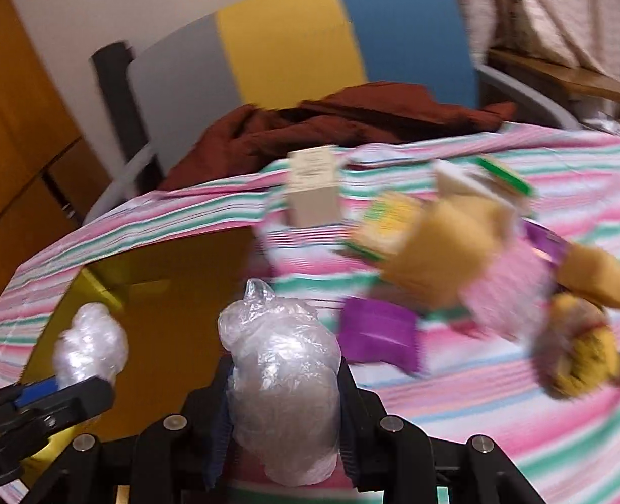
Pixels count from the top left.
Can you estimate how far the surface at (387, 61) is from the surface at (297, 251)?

77.8 centimeters.

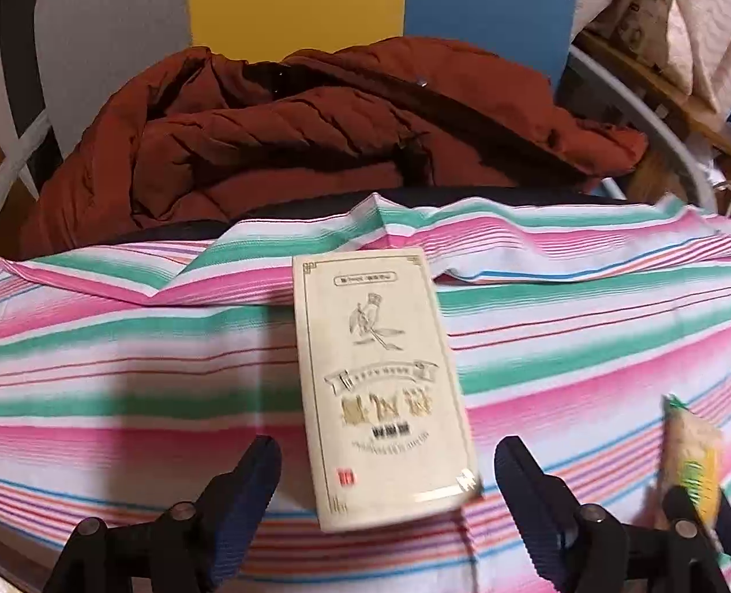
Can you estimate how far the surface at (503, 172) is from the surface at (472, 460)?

26.5 centimeters.

